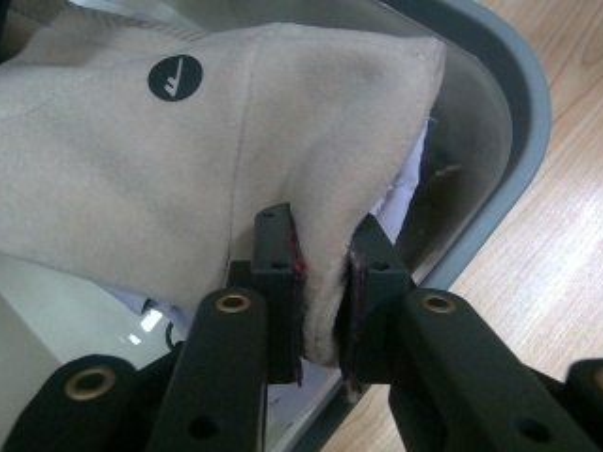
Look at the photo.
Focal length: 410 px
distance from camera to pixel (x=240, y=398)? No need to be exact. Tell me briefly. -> Roughly 2 inches from the viewpoint.
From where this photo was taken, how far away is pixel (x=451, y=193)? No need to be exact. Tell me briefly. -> Depth: 6 inches.
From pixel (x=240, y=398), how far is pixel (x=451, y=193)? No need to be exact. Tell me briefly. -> About 5 inches.
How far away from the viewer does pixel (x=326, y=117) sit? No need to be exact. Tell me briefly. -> It's roughly 4 inches from the lens.
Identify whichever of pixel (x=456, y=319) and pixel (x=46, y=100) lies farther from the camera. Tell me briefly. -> Probably pixel (x=46, y=100).
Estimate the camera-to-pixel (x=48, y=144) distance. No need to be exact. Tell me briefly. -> Maybe 4 inches.
